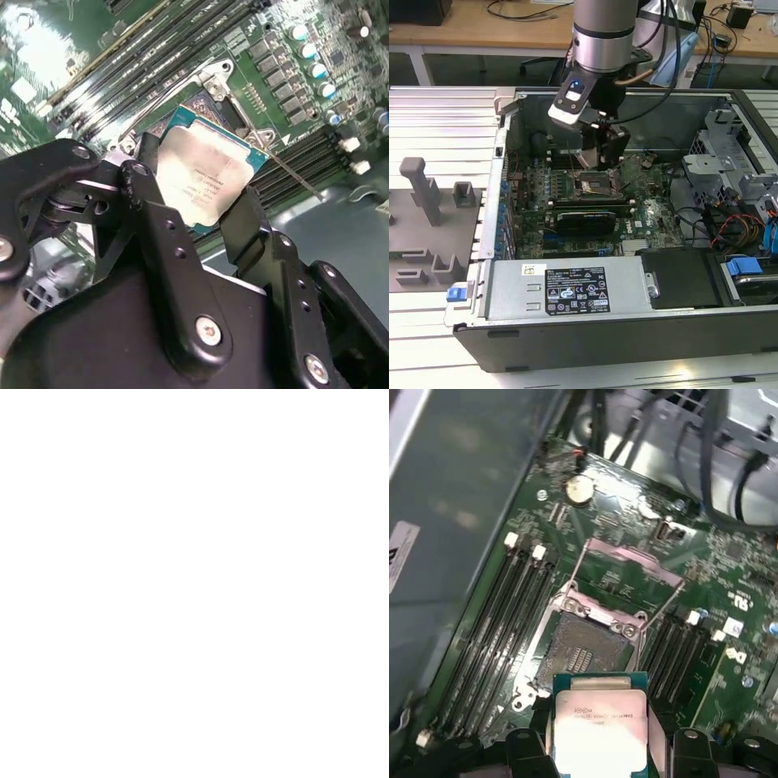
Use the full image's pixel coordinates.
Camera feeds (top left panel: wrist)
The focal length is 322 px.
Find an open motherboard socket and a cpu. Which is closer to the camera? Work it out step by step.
Open motherboard socket: at (201, 104), depth ≈ 21.4 cm
Cpu: at (201, 174), depth ≈ 14.2 cm
Comparison: 14.2 < 21.4
Answer: cpu
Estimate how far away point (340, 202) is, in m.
0.236
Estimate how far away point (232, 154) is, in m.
0.139
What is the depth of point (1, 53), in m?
0.203
